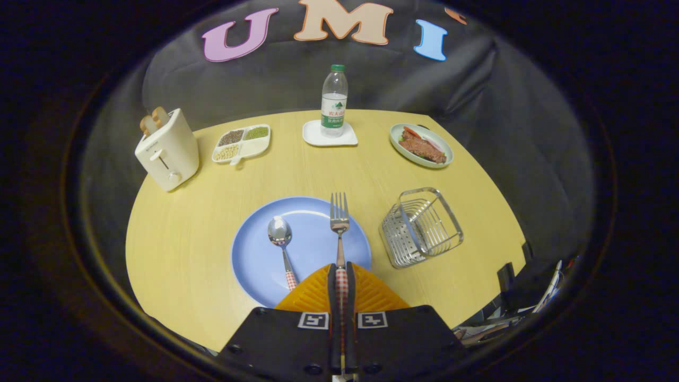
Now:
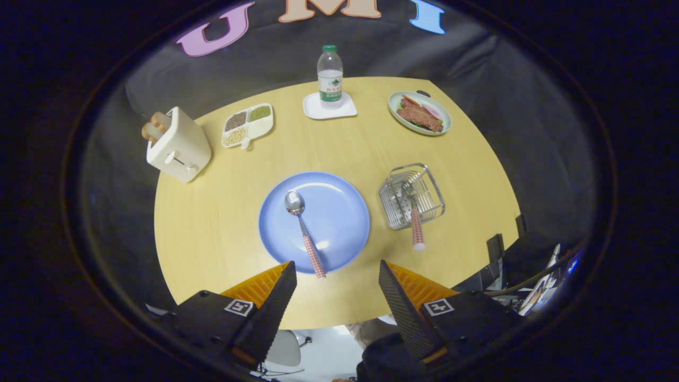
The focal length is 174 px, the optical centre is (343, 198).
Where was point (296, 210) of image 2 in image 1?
[280, 240]
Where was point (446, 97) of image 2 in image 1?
[445, 132]
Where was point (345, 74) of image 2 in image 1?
[348, 102]
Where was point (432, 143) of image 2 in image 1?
[434, 176]
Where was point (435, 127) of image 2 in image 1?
[439, 158]
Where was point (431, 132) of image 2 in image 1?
[433, 164]
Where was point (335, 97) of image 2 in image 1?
[337, 124]
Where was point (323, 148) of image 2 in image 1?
[319, 175]
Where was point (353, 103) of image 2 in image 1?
[354, 133]
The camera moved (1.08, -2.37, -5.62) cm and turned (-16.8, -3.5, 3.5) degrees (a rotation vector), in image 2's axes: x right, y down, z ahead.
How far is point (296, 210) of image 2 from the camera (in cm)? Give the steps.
Same point in image 1: (280, 240)
Lens distortion: too large to triangulate
Depth ≈ 31.7 cm
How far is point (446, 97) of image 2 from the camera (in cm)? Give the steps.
Same point in image 1: (445, 132)
Lens distortion: too large to triangulate
Depth ≈ 50.5 cm
